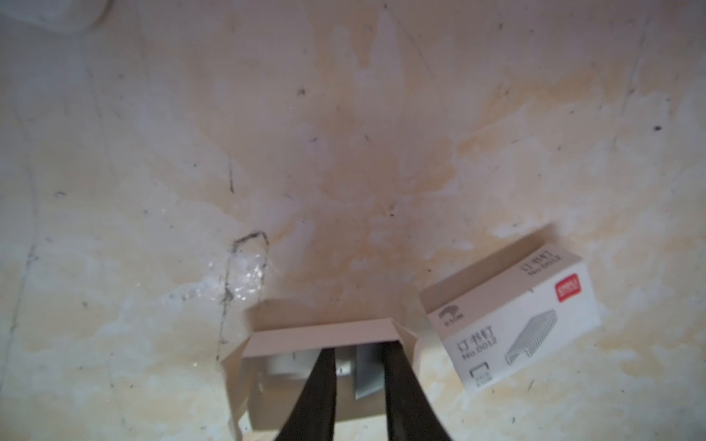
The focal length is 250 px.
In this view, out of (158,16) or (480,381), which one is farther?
(480,381)

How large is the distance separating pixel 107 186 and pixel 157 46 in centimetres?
4.1

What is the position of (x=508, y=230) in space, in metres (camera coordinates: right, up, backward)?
(0.057, -0.005, -0.093)

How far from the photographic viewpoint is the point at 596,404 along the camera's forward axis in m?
0.128

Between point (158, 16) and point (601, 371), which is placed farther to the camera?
point (601, 371)

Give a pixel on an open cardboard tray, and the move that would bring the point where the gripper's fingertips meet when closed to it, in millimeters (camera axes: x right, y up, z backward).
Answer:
(321,333), offset (-12, 10, 4)

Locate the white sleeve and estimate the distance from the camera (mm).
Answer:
[512, 309], 84 mm

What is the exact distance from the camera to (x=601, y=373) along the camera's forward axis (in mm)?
121

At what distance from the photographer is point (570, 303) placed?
0.087 metres

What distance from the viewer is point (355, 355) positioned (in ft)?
0.287

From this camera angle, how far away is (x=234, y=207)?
80 mm

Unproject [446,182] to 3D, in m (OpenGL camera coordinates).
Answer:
(0.030, 0.011, -0.085)

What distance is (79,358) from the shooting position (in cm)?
8.9

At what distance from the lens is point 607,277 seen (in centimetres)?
10.4

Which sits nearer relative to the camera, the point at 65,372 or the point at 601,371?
the point at 65,372

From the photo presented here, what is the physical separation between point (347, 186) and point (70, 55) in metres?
0.079

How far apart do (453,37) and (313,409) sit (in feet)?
0.341

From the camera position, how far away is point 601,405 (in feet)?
0.421

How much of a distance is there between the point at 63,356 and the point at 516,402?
7.45 inches
